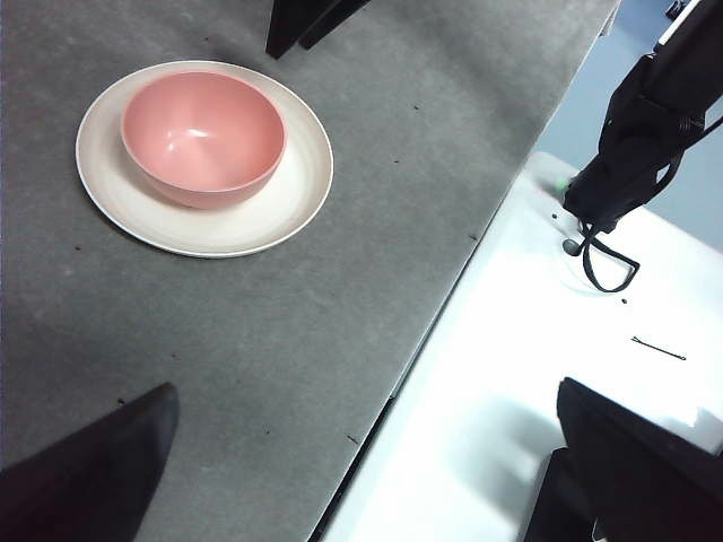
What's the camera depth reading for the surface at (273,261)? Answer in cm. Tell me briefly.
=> 41.7 cm from the camera.
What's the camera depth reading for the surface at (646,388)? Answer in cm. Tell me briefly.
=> 45.0 cm from the camera.
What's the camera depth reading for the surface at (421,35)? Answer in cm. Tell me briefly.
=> 59.8 cm from the camera.
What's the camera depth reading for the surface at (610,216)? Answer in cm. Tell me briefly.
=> 47.8 cm from the camera.
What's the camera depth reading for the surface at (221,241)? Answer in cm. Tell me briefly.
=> 40.7 cm from the camera.
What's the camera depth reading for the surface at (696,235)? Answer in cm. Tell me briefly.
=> 56.1 cm from the camera.
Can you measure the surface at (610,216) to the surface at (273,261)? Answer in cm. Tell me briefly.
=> Roughly 31.1 cm in a straight line.
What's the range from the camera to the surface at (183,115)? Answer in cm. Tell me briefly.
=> Somewhere near 42.8 cm.
